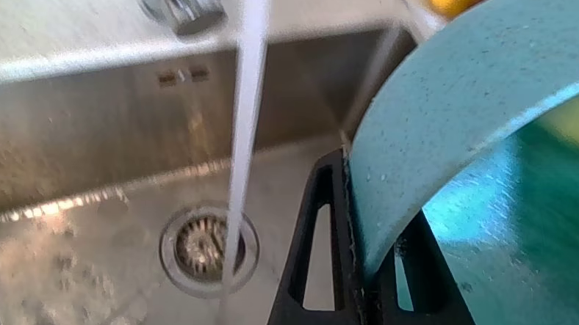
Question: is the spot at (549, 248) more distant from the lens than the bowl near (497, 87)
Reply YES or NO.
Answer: YES.

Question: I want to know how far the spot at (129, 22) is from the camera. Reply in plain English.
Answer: It's about 46.5 cm away.

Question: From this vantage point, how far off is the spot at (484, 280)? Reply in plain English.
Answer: It's roughly 16.4 cm from the lens.

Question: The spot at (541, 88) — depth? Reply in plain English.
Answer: Roughly 7.6 cm.

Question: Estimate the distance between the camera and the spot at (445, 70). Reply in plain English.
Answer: It's about 10.0 cm away.

